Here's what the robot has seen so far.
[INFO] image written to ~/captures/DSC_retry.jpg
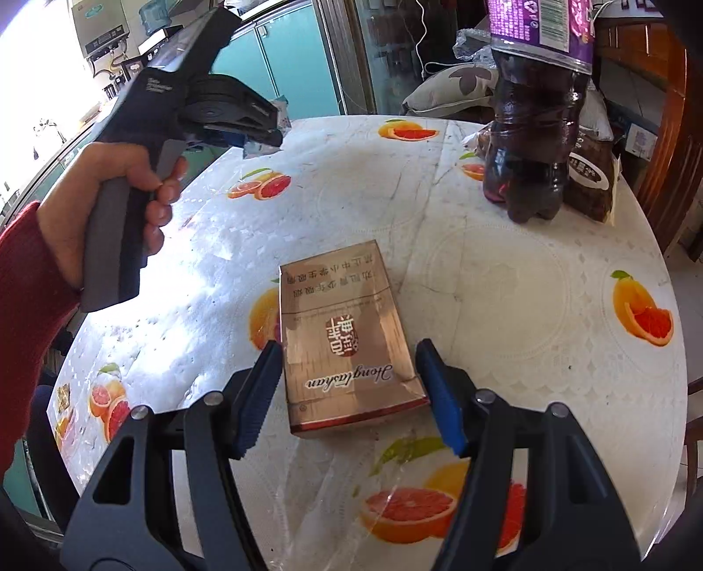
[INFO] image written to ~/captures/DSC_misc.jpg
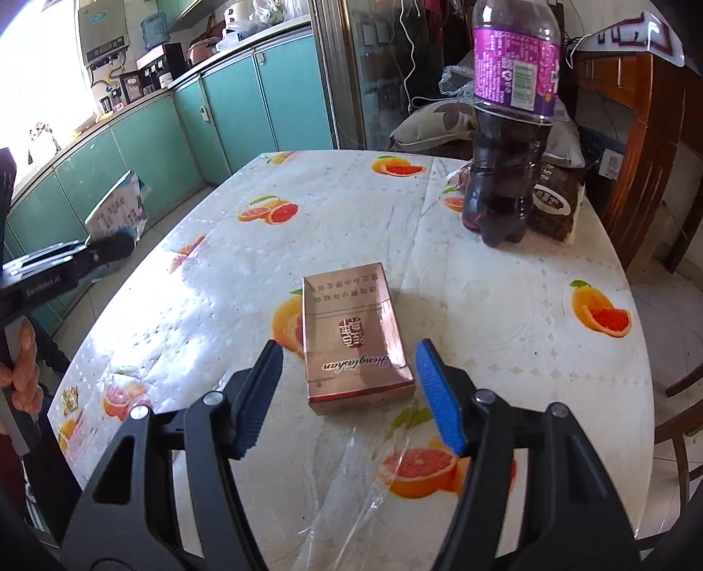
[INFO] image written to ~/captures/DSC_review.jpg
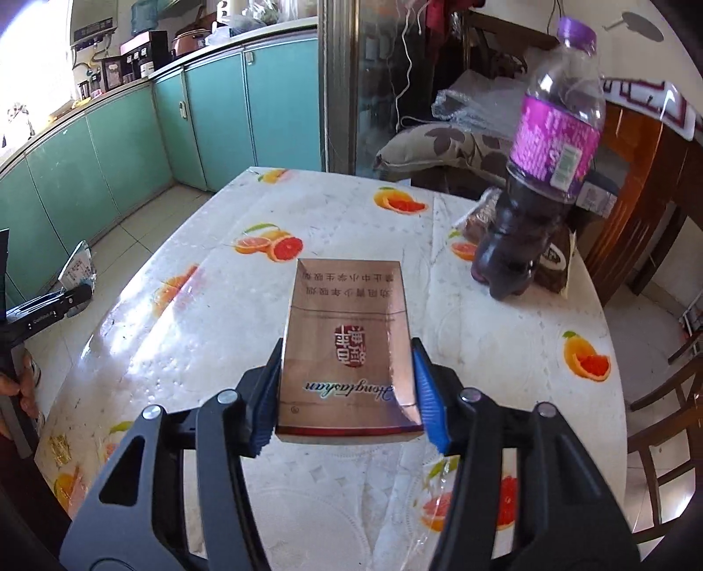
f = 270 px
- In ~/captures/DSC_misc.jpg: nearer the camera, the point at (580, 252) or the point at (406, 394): the point at (406, 394)
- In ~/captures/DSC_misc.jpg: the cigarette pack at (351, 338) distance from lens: 14.5 centimetres
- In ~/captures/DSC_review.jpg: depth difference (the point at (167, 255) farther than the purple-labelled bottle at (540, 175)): 11.9 centimetres
